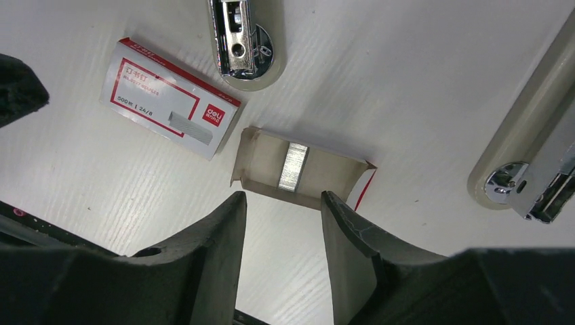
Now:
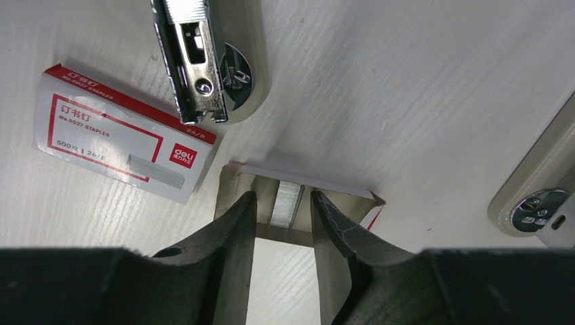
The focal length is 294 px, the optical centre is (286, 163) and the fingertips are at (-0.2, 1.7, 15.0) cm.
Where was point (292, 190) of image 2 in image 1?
[298, 155]
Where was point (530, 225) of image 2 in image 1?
[502, 195]
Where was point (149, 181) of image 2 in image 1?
[184, 136]
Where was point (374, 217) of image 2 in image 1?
[367, 181]
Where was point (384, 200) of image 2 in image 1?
[376, 167]
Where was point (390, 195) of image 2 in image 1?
[382, 164]
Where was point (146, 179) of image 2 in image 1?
[181, 134]
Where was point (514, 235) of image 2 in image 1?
[490, 207]
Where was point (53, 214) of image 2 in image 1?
[98, 169]
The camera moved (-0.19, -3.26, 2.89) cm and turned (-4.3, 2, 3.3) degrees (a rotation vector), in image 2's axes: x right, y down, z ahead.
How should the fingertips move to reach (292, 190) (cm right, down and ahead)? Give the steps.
In image 1: (298, 155)
Lens distortion: small
Without the rotation = (298, 155) rotated by (4.3, -2, -3.3) degrees = (287, 132)
Disparity in y = 132 - 190 = -58 px
Pixels from centre = 132 - 163 = -31 px
Depth = (focal length · move down - pixels from centre · move ahead) / disparity = (294 · (-3.26) - (-31) · 2.89) / (-58) = (-958.44 - (-89.59)) / (-58) = -868.85 / (-58) = 15.0 cm
Right of the camera = (x - centre x) · depth / focal length = (292 - 286) · 15.0 / 294 = 0.3 cm
Down from the camera = (y - centre y) · depth / focal length = (190 - 163) · 15.0 / 294 = 1.4 cm
Offset = (right, down, depth) - fingertips = (0.3, 1.4, 15.0) - (-0.2, 1.7, 15.0) = (0.5, -0.3, 0.0) cm
Would the fingertips close on that exact spot? yes
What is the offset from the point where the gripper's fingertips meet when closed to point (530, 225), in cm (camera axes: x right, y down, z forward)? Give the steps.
In image 1: (502, 195)
Lens distortion: small
Without the rotation = (502, 195) rotated by (4.3, -2, -3.3) degrees = (487, 160)
Disparity in y = 160 - 225 = -65 px
Pixels from centre = 160 - 163 = -3 px
Depth = (focal length · move down - pixels from centre · move ahead) / disparity = (294 · (-3.26) - (-3) · 2.89) / (-65) = (-958.44 - (-8.67)) / (-65) = -949.77 / (-65) = 14.6 cm
Right of the camera ≈ 12.3 cm
Down from the camera ≈ 3.1 cm
Offset = (right, down, depth) - fingertips = (12.3, 3.1, 14.6) - (-0.2, 1.7, 15.0) = (12.5, 1.4, -0.4) cm
Would the fingertips close on that exact spot? no
